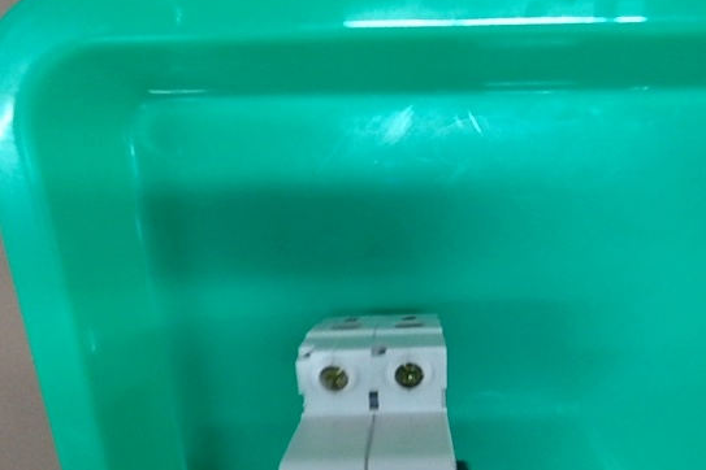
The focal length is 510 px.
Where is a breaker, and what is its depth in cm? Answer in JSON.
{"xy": [368, 465], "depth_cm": 10.5}
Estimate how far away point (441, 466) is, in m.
0.105
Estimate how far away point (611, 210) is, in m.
0.160
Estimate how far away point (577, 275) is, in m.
0.166
